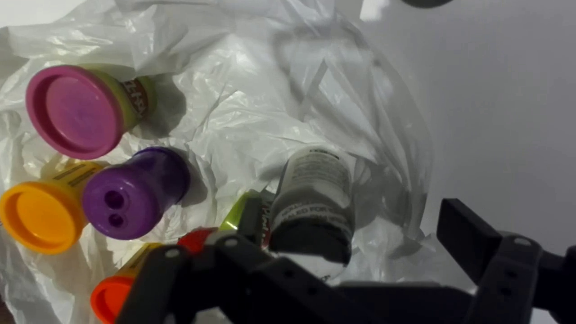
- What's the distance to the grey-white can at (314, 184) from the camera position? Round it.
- 17 centimeters
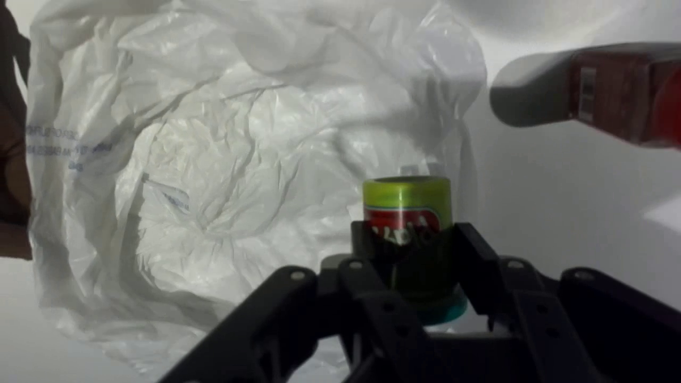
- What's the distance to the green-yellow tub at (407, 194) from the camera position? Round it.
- 15 centimeters
